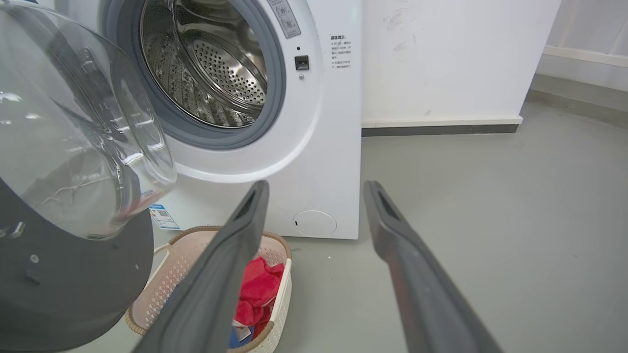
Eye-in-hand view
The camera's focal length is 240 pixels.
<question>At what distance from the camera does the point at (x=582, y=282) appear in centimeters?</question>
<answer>53.3 centimetres</answer>
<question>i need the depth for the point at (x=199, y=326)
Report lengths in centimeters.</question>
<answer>5.9 centimetres</answer>
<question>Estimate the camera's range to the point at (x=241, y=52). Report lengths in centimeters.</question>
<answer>75.3 centimetres</answer>
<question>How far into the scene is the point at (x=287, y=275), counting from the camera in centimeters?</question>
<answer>45.4 centimetres</answer>
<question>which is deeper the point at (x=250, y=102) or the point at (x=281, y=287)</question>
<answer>The point at (x=250, y=102)</answer>
